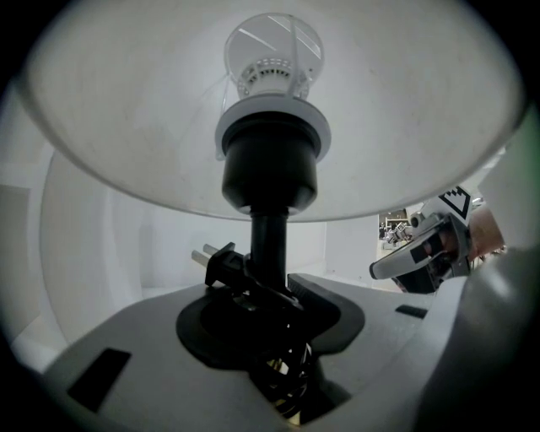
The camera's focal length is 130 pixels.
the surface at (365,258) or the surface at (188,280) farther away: the surface at (365,258)
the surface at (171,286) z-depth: 227mm
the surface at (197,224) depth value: 276mm
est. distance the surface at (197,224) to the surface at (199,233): 23mm
